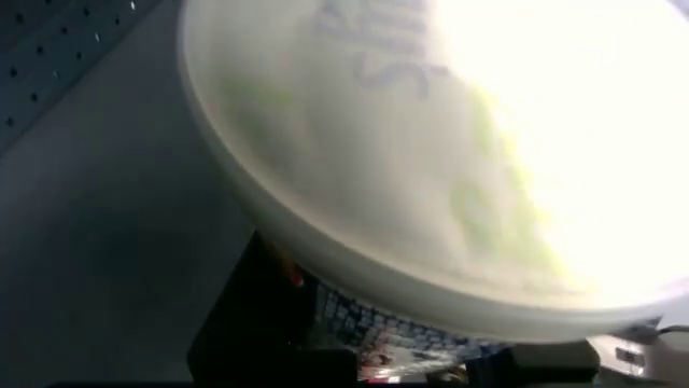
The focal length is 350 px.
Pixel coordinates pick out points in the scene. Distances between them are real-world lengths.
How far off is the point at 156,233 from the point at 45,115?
0.465 ft

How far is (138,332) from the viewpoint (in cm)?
21.9

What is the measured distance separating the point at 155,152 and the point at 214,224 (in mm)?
80

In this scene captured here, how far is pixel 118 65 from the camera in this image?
0.315 metres

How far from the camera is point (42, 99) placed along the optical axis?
0.899ft

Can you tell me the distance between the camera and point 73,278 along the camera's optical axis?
0.227m

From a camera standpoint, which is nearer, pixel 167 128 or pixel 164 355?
pixel 164 355

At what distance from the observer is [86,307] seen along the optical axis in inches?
8.67

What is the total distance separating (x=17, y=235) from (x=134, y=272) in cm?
8.0

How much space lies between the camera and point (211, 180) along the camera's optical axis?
0.274m

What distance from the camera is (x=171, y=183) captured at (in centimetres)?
26.7

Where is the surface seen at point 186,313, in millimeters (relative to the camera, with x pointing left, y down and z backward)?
(100, 73, -228)

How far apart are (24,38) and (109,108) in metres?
0.065

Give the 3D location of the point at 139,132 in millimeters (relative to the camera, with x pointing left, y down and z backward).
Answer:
(163, -55, -284)

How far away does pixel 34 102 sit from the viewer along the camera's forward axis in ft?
0.883

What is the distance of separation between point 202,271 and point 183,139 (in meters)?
0.113

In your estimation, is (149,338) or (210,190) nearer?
(149,338)

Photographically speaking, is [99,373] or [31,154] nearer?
[99,373]

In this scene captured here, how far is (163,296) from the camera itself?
0.230 m

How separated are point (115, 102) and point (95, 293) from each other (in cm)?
16.1

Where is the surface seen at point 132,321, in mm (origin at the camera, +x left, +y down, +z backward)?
(131, 76, -221)
